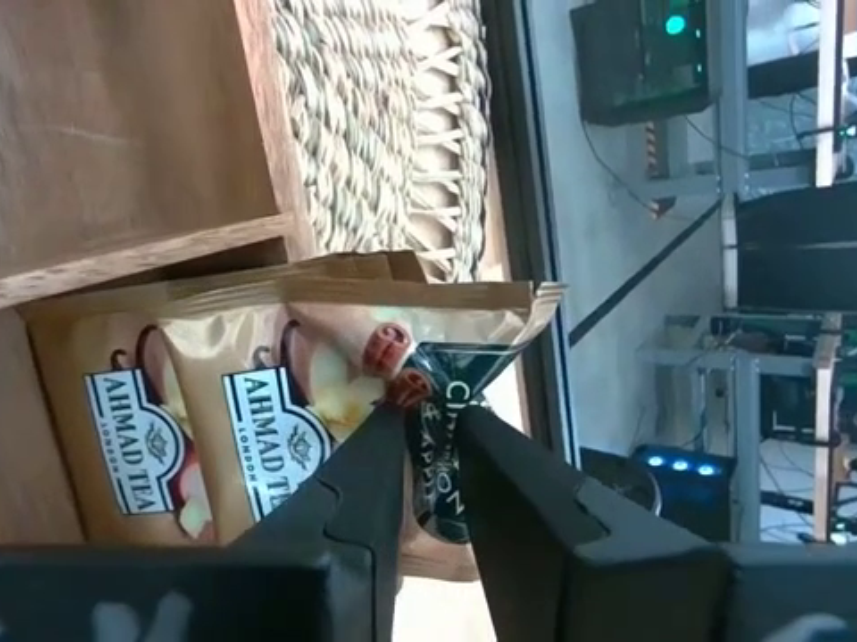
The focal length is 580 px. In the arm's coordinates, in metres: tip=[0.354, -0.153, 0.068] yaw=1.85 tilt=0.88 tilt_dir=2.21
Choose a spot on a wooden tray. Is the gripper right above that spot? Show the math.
Wooden tray: pixel (34, 161)
Spot straight below the gripper: (429, 423)
Error right in the image ≈ -0.042 m
Error up in the image ≈ 0.052 m
Image right, in the arm's axes = (cos(yaw), sin(yaw)) = (cos(1.85), sin(1.85)) = (-0.276, 0.961)
Image up, in the arm's axes = (-sin(yaw), cos(yaw)) = (-0.961, -0.276)
Move = error right × image right + error up × image up = -0.042 × (-0.276, 0.961) + 0.052 × (-0.961, -0.276) = (-0.038, -0.055) m
Target = tip + move = (0.354, -0.153) + (-0.038, -0.055) = (0.316, -0.208) m
Length of the move = √((-0.038)² + (-0.055)²) = 0.067 m
Lined up (within 0.02 m)? 0.067 ≥ 0.02, so no
